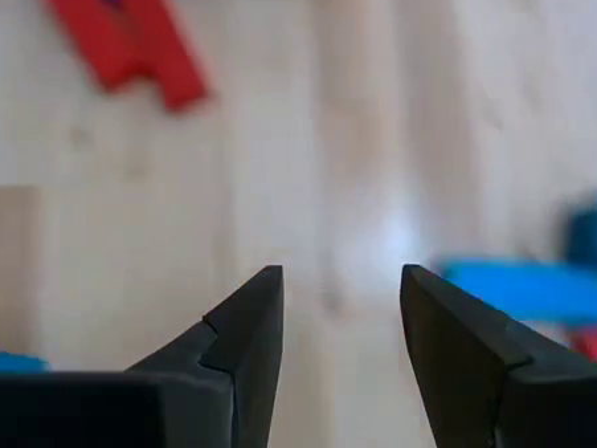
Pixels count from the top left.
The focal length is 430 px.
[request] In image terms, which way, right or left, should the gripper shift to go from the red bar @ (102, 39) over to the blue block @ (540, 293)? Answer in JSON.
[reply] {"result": "right"}
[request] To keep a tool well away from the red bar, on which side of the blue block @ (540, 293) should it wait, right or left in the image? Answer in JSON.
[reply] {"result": "right"}
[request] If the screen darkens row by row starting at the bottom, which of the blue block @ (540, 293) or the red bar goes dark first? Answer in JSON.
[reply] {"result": "the blue block"}
